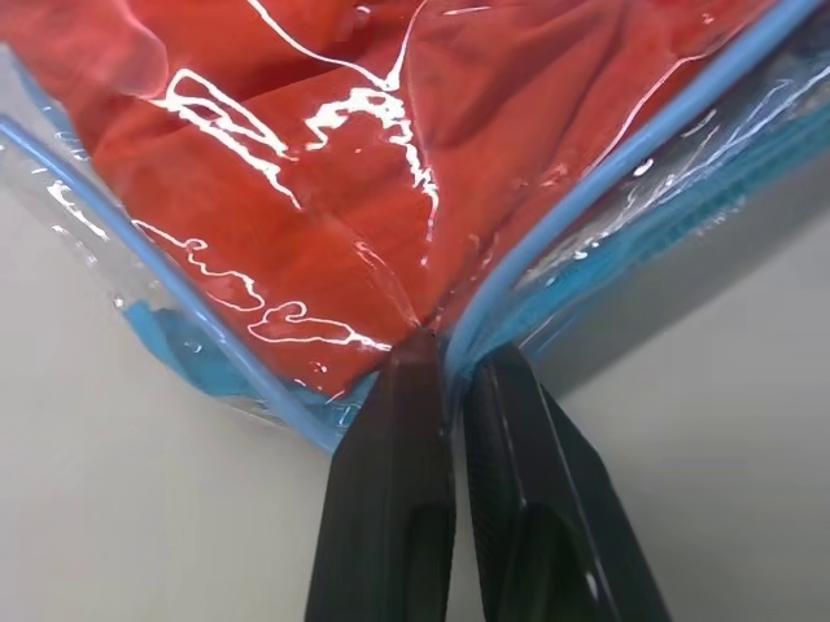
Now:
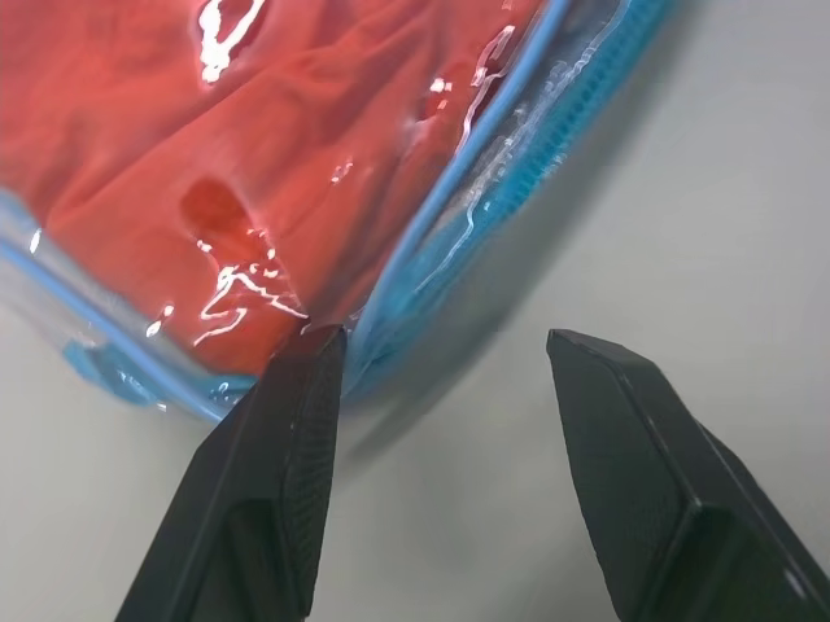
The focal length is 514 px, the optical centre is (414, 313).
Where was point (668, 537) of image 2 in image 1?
on the gripper
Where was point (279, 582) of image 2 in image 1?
on the gripper
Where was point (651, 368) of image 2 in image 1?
on the gripper
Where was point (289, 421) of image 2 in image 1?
on the gripper
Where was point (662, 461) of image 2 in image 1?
on the gripper
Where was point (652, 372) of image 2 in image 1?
on the gripper
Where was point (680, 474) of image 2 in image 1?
on the gripper
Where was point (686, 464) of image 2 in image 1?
on the gripper
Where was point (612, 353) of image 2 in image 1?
on the gripper
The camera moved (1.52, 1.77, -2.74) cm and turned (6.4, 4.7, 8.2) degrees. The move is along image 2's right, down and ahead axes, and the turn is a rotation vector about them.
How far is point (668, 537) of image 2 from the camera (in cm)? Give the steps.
In image 1: it moves with the camera, so can't triangulate
Depth ~ 6.2 cm
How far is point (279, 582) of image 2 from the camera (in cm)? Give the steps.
In image 1: it moves with the camera, so can't triangulate
Depth ~ 6.4 cm
